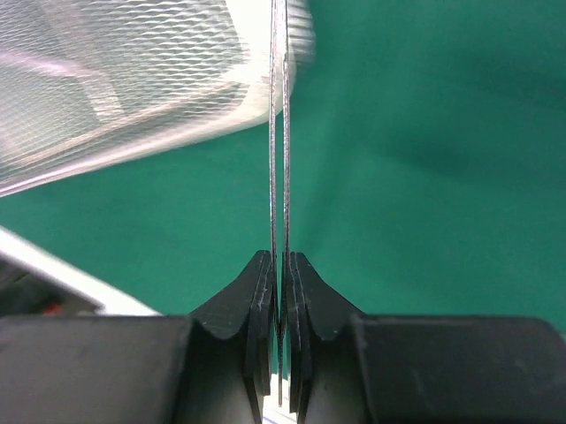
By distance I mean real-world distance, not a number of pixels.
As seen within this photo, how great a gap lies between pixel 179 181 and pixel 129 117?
0.060 m

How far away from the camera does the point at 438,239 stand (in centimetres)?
22.3

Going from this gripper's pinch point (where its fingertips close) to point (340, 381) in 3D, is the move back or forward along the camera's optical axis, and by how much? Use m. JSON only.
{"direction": "back", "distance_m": 0.107}

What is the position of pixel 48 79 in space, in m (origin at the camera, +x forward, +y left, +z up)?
(0.276, 0.187, 0.105)

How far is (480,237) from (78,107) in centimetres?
31.0

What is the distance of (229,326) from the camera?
7.0cm

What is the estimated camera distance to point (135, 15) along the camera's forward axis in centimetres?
22.6

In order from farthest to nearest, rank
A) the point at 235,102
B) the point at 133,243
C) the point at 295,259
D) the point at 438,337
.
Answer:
the point at 133,243 → the point at 235,102 → the point at 295,259 → the point at 438,337

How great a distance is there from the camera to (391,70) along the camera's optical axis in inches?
7.49

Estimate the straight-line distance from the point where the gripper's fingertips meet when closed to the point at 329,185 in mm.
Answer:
97

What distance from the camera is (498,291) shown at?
0.223 metres

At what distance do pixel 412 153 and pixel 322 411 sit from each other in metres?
0.178

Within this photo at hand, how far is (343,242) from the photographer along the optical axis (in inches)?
9.77

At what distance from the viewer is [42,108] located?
0.292 m

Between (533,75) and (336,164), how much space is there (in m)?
0.111

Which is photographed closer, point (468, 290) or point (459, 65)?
point (459, 65)

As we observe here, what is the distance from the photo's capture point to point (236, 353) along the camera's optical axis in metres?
0.044

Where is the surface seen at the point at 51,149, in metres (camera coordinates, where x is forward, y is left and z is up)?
(0.309, 0.206, 0.055)

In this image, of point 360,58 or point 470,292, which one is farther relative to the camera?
point 470,292

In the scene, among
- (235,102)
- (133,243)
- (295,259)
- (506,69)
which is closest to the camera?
(295,259)

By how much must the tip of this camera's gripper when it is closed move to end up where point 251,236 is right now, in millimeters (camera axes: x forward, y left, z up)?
(125, 20, -1)

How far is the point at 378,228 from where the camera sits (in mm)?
234

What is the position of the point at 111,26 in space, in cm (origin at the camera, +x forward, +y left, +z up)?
(23.6, 11.6, 12.6)

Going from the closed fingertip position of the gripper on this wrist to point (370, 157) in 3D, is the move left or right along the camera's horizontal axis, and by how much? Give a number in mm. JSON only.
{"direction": "right", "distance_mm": 58}

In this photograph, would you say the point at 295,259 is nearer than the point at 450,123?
Yes

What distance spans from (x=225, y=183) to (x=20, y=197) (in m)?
0.254

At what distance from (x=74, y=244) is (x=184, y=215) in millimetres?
158
